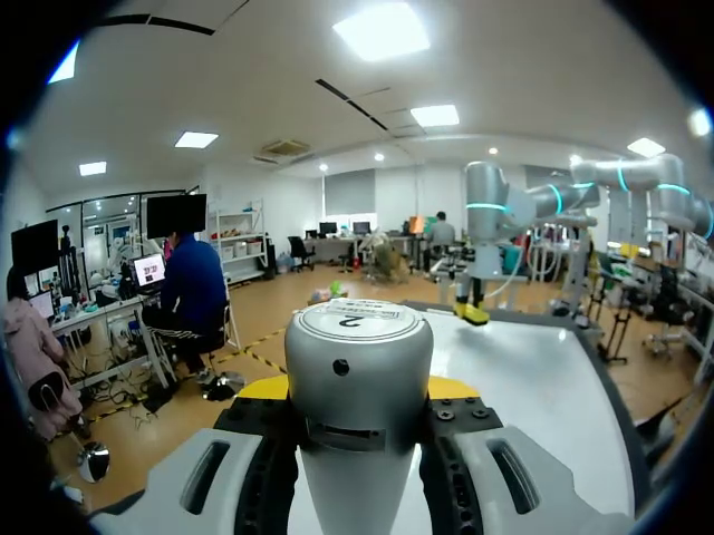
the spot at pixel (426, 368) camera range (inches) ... 2.9
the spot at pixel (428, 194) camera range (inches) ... 187.2
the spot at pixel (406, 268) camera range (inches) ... 167.9
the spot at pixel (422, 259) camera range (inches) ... 191.3
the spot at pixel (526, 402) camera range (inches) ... 11.9
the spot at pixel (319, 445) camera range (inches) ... 2.7
